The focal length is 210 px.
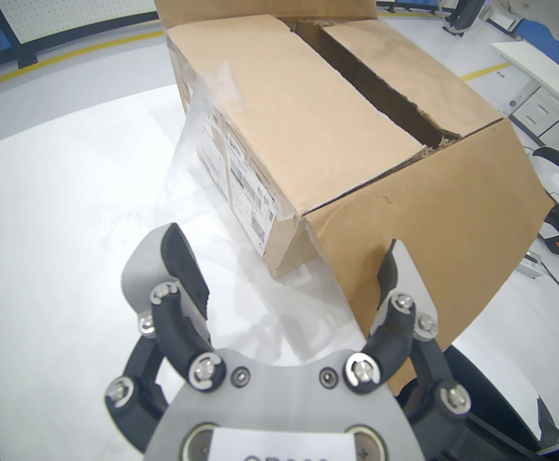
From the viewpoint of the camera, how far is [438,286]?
13.1 cm

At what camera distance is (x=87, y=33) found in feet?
4.668

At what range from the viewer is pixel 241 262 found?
263mm

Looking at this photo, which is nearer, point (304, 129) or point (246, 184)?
point (304, 129)

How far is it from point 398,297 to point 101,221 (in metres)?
0.332

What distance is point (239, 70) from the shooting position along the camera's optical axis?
0.550 ft

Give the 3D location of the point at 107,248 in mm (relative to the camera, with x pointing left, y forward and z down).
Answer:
(216, 244, 21)

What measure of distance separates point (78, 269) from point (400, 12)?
4.916 m

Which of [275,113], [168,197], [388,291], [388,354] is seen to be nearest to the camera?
[388,354]

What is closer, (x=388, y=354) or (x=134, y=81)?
(x=388, y=354)

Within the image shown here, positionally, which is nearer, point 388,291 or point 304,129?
point 388,291

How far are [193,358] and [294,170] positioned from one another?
0.110 metres

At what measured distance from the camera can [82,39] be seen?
1447 millimetres

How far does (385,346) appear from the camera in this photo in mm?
67

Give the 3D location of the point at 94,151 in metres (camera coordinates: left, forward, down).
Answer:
(0.288, 0.298, -0.119)

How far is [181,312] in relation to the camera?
75mm

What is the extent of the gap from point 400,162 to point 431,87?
0.144 meters

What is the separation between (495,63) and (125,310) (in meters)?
5.171

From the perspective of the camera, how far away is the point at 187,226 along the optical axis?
0.894 feet

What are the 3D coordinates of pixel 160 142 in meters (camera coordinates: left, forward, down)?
(0.198, 0.324, -0.141)

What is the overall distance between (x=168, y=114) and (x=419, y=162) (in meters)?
0.393

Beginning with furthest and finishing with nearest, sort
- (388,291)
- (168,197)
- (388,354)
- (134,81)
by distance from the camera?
(134,81)
(168,197)
(388,291)
(388,354)

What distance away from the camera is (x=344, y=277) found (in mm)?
115
